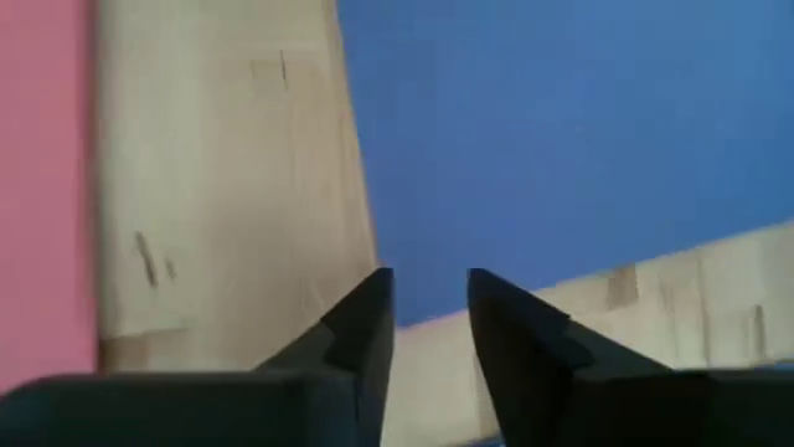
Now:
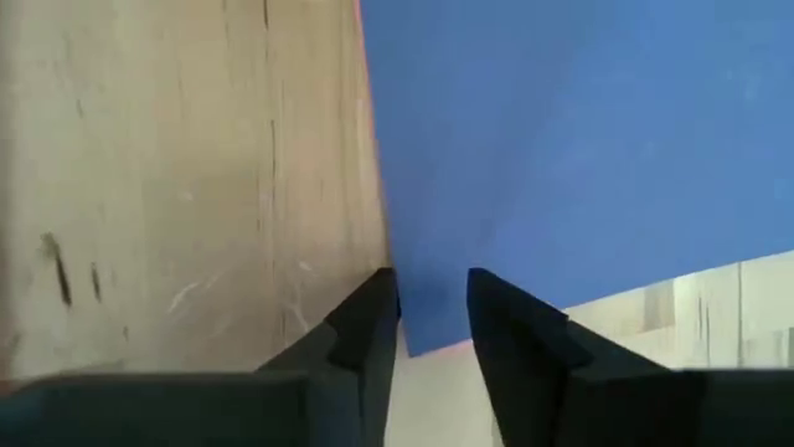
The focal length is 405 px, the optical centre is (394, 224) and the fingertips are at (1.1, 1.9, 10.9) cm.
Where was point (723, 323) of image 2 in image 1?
[687, 302]
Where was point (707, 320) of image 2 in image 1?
[671, 300]
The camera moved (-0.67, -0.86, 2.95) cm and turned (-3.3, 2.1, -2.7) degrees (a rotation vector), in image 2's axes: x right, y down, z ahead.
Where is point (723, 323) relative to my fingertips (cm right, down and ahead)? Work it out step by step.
In image 1: (687, 302)
Lens distortion: small
Without the rotation = (687, 302) rotated by (3.3, -2.1, 2.7) degrees = (659, 289)
Parallax in x = 659 - 723 = -64 px
Pixels from centre = 659 - 394 = 265 px
Depth = (focal length · move right - pixels from centre · move ahead) / parallax = (405 · (-0.67) - 265 · 2.95) / (-64) = (-271.35 - 781.75) / (-64) = -1053.1 / (-64) = 16.5 cm
Right of the camera ≈ 13.6 cm
Down from the camera ≈ 4.0 cm
From the fingertips = (right, down, depth) - fingertips = (13.6, 4.0, 16.5) - (1.1, 1.9, 10.9) = (12.5, 2.1, 5.6) cm
Between the fingers? no
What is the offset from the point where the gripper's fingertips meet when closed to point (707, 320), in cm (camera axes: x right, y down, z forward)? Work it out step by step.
In image 1: (671, 300)
Lens distortion: small
Without the rotation = (671, 300) rotated by (3.3, -2.1, 2.7) degrees = (644, 287)
Parallax in x = 644 - 707 = -63 px
Pixels from centre = 644 - 394 = 250 px
Depth = (focal length · move right - pixels from centre · move ahead) / parallax = (405 · (-0.67) - 250 · 2.95) / (-63) = (-271.35 - 737.5) / (-63) = -1008.85 / (-63) = 16.0 cm
Right of the camera ≈ 12.6 cm
Down from the camera ≈ 3.8 cm
From the fingertips = (right, down, depth) - fingertips = (12.6, 3.8, 16.0) - (1.1, 1.9, 10.9) = (11.5, 1.9, 5.1) cm
Between the fingers? no
